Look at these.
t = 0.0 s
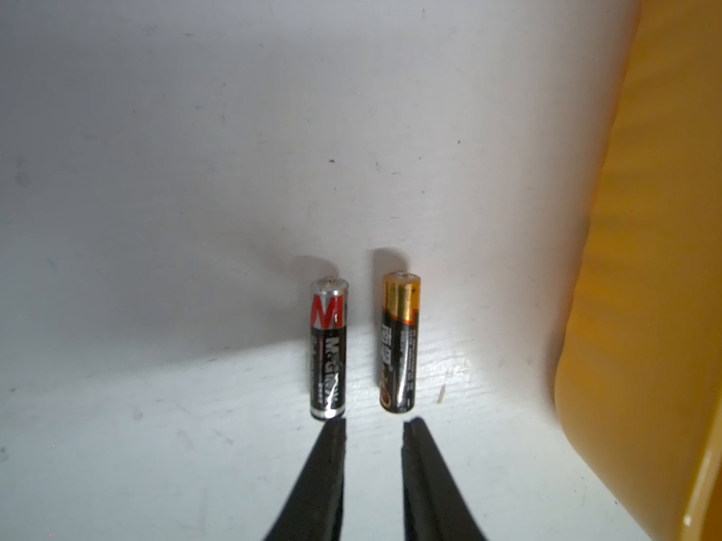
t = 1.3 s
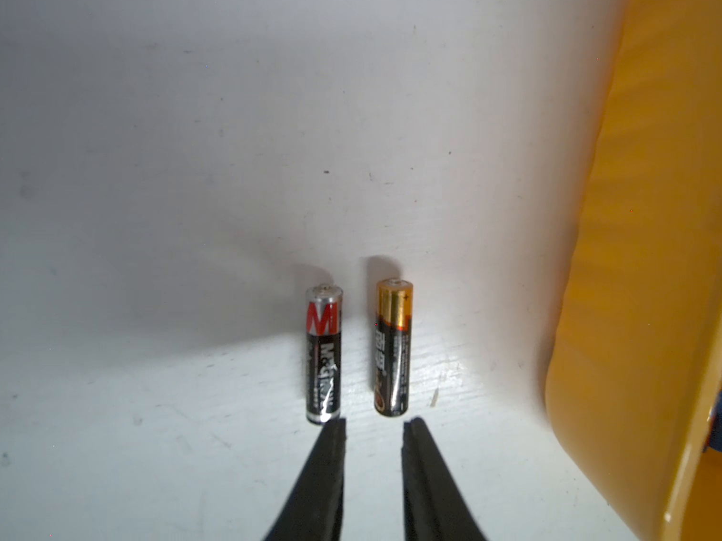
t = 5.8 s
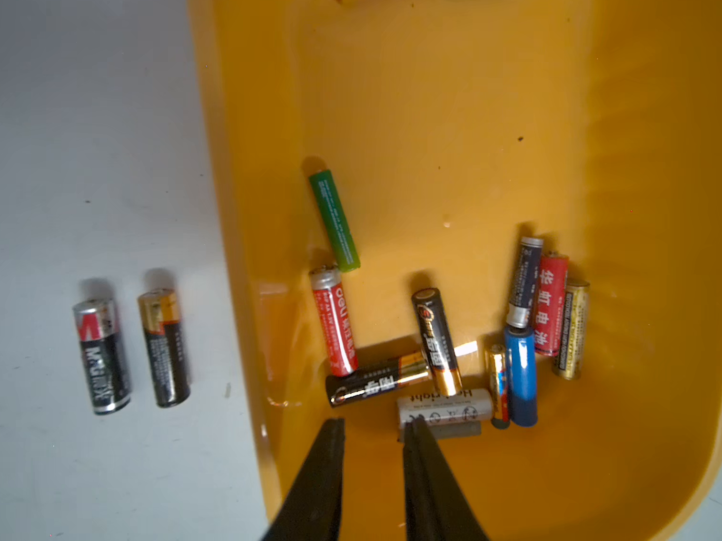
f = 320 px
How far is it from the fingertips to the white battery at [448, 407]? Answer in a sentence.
The straight-line distance between the gripper tips and the white battery at [448, 407] is 2.9 inches.
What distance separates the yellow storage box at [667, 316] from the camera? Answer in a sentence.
The camera sees the yellow storage box at [667, 316] at a depth of 5.2 inches.
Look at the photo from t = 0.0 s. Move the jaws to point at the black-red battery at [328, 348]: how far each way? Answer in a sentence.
Getting the TCP in line with the black-red battery at [328, 348] takes 0.7 inches to the left and 0.4 inches up.
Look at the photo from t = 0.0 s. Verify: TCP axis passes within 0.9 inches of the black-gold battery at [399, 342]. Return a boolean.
true
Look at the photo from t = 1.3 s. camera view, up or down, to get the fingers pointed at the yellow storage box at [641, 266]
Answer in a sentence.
Per the wrist feed, pointing the jaws at the yellow storage box at [641, 266] needs a move up.
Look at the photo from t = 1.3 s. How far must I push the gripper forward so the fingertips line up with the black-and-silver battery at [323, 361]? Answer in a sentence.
The remaining forward travel before the fingers are even with the black-and-silver battery at [323, 361] is 0.9 inches.
